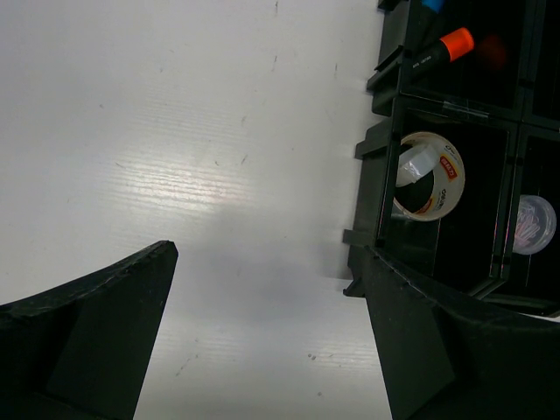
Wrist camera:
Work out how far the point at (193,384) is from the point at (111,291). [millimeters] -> 279mm
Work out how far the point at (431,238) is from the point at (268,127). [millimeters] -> 212mm
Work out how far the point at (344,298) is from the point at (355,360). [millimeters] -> 68mm
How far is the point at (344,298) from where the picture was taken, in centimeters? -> 35.8cm
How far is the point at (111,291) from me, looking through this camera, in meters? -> 0.096m
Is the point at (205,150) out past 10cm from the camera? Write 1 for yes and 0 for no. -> 1
